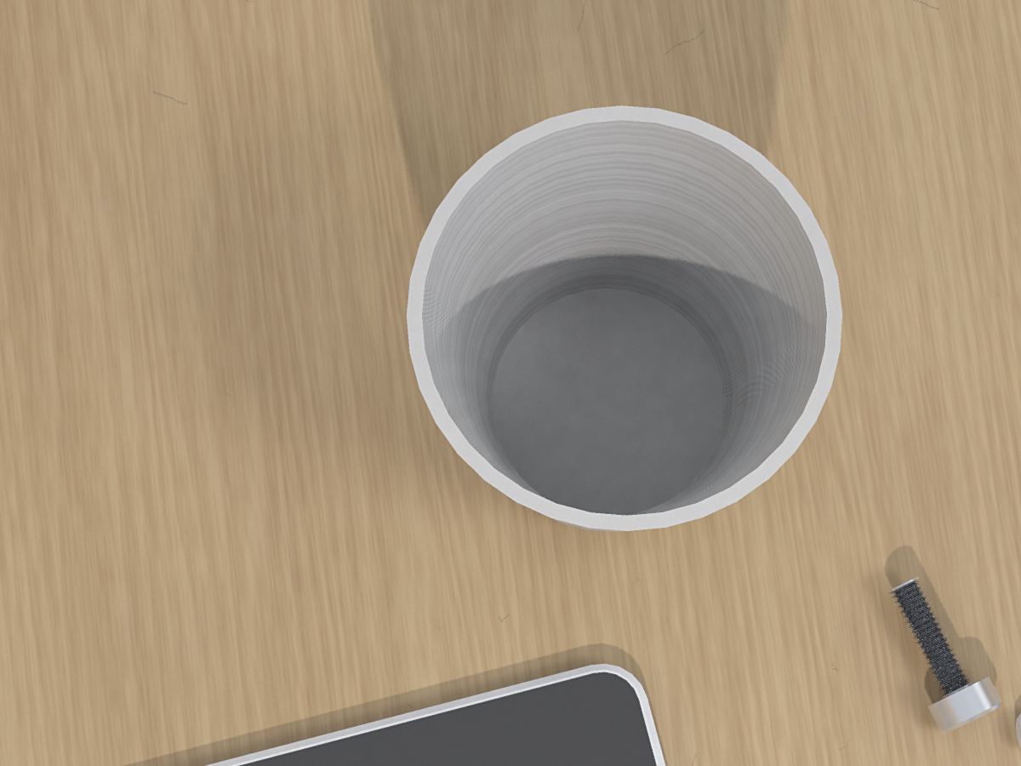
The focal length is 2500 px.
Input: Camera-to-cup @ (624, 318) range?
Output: 58.3 centimetres
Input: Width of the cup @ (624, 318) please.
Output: 8.5 centimetres
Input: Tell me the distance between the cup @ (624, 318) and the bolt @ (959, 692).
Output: 11.5 centimetres
